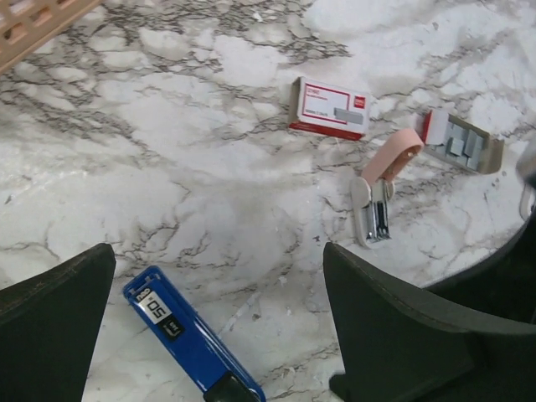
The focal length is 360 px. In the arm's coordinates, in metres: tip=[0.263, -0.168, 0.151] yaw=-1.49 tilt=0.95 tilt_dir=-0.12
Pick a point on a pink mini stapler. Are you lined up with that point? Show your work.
Pink mini stapler: at (371, 186)
Where the gripper would land, going straight down: (175, 239)
Error right in the picture ≈ 0.160 m
Error up in the picture ≈ 0.043 m
Picture right, in the arm's axes = (cos(yaw), sin(yaw)) = (cos(-1.49), sin(-1.49)) = (0.081, -0.997)
Picture up, in the arm's axes = (-sin(yaw), cos(yaw)) = (0.997, 0.081)
Move = error right × picture right + error up × picture up = 0.160 × (0.081, -0.997) + 0.043 × (0.997, 0.081) = (0.056, -0.156) m
Goal = tip + move = (0.263, -0.168) + (0.056, -0.156) = (0.319, -0.324) m
Distance to move = √(0.056² + (-0.156)²) = 0.166 m
Lined up (within 0.02 m)? 0.166 ≥ 0.02, so no
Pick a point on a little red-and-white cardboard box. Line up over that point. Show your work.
Little red-and-white cardboard box: at (329, 110)
Where the gripper would land, going straight down: (175, 239)
Error right in the picture ≈ 0.125 m
Error up in the picture ≈ 0.106 m
Picture right, in the arm's axes = (cos(yaw), sin(yaw)) = (cos(-1.49), sin(-1.49)) = (0.081, -0.997)
Picture up, in the arm's axes = (-sin(yaw), cos(yaw)) = (0.997, 0.081)
Move = error right × picture right + error up × picture up = 0.125 × (0.081, -0.997) + 0.106 × (0.997, 0.081) = (0.116, -0.116) m
Goal = tip + move = (0.263, -0.168) + (0.116, -0.116) = (0.379, -0.284) m
Distance to move = √(0.116² + (-0.116)²) = 0.164 m
Lined up before the move (within 0.02 m)? 0.164 ≥ 0.02, so no
